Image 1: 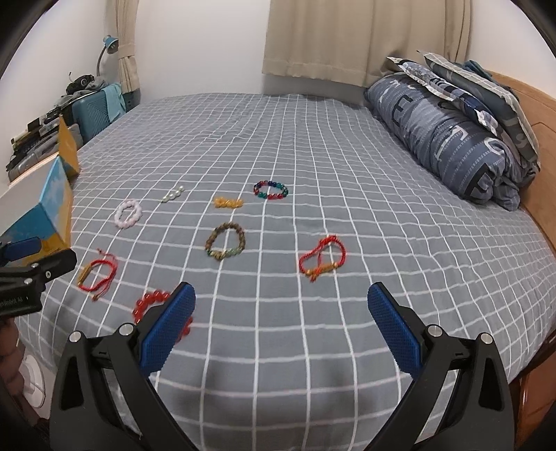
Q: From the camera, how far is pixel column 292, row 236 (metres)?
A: 0.314 meters.
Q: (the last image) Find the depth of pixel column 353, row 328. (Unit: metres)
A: 0.214 meters.
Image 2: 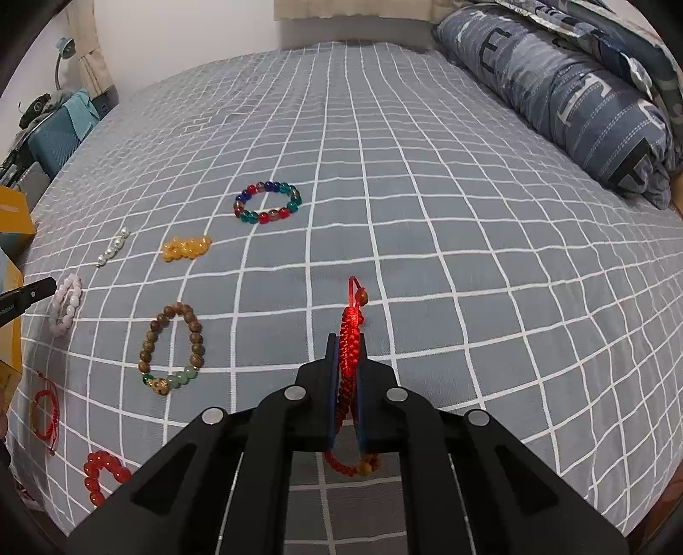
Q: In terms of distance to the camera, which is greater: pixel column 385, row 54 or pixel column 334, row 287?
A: Pixel column 385, row 54.
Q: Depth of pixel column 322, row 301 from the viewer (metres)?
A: 0.170 meters.
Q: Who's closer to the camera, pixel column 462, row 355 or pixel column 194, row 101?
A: Pixel column 462, row 355.
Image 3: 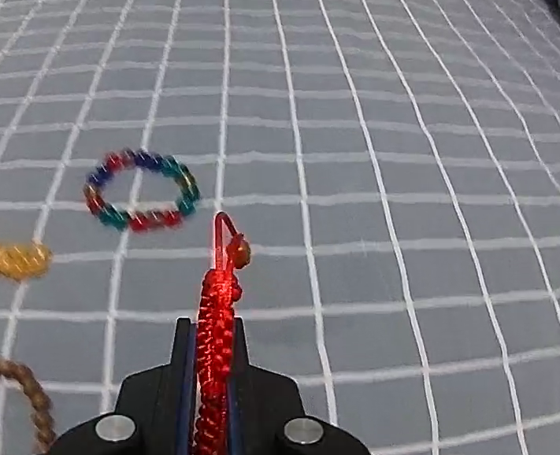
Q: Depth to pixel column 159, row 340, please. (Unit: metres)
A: 0.214 meters.
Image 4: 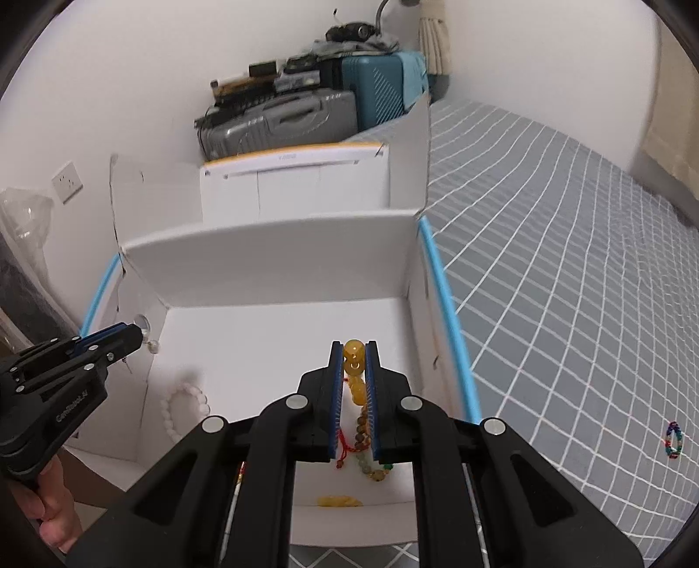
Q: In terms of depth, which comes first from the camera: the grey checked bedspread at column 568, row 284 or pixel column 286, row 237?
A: Pixel column 286, row 237.
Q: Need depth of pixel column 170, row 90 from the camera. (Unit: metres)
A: 0.476 meters.
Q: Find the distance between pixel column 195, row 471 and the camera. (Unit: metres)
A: 0.042 meters.
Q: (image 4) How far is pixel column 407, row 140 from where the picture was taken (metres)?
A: 0.281 meters.
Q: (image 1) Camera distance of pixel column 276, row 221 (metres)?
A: 0.337 meters.
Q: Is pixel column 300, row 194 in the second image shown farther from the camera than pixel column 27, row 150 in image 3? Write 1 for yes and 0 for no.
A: 0
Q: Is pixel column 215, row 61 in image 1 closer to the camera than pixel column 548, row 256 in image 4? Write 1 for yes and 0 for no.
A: 0
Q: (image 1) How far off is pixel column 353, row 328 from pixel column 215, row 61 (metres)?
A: 1.332 meters.
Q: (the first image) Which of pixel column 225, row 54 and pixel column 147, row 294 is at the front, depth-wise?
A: Pixel column 147, row 294.
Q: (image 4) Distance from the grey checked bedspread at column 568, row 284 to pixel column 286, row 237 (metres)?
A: 0.408 meters.
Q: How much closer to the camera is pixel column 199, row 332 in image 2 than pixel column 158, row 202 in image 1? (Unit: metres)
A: 0.200 meters.
